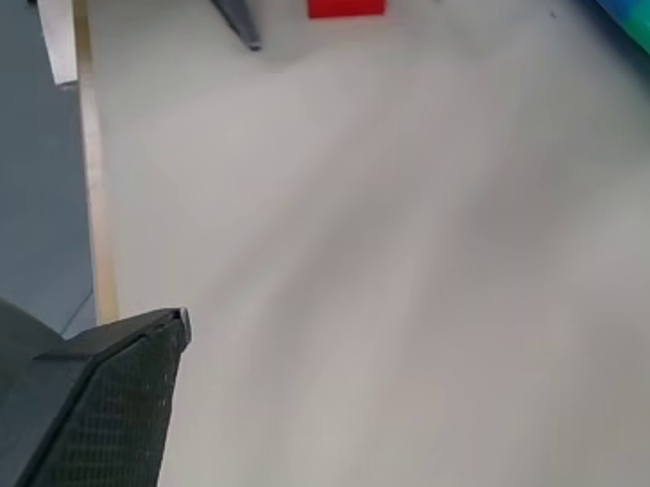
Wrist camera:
> What's the range from the camera to point (541, 280) (mm)?
197
> camera to point (196, 169) distance pls
(in mm)
239
> What depth would a depth sensor at the camera report for point (468, 452) (mm)?
165
> Estimate, in the real 3D scene, the distance from point (541, 280) to point (468, 452). (in mm)
58
> Would you say point (287, 455) or point (101, 92) is farther from the camera?
point (101, 92)
